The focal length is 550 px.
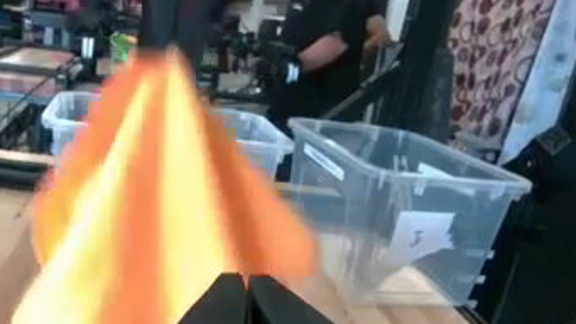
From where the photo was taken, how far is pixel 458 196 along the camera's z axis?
1.739 feet

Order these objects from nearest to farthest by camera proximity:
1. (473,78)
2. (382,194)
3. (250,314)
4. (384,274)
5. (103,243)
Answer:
(250,314)
(103,243)
(382,194)
(384,274)
(473,78)

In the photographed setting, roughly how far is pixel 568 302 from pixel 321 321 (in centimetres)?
307.7

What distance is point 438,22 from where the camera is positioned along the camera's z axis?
79.3cm

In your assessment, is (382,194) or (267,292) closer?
(267,292)

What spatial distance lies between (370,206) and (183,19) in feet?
0.939

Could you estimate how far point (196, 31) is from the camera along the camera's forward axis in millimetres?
289

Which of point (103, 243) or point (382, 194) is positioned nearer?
point (103, 243)

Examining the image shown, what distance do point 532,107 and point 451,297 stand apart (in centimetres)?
262.7

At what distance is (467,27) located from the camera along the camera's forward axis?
152.64 inches

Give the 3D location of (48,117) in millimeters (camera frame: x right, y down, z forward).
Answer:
(-226, -43, 492)

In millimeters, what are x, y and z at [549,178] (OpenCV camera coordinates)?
(386, 27, 890)

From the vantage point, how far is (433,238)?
0.548 metres

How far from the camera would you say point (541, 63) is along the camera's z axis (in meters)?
2.989

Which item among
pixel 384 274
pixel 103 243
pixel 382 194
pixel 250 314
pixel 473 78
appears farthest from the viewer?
pixel 473 78

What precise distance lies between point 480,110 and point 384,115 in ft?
9.601

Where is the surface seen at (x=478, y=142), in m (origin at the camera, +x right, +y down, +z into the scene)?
(1.090, -0.103, 3.421)

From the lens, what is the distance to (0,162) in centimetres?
74.6

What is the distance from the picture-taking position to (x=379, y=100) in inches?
31.79

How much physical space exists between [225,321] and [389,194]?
446mm

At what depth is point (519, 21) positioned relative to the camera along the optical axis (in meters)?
3.277
